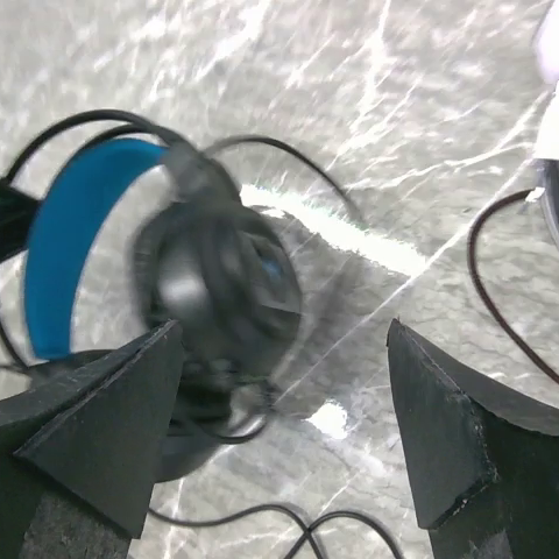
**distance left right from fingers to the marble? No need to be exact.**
9 centimetres right.

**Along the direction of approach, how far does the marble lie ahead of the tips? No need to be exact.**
23 centimetres.

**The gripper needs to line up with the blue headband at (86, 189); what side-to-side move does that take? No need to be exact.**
14 centimetres left.

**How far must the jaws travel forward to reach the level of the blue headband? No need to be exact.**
15 centimetres.

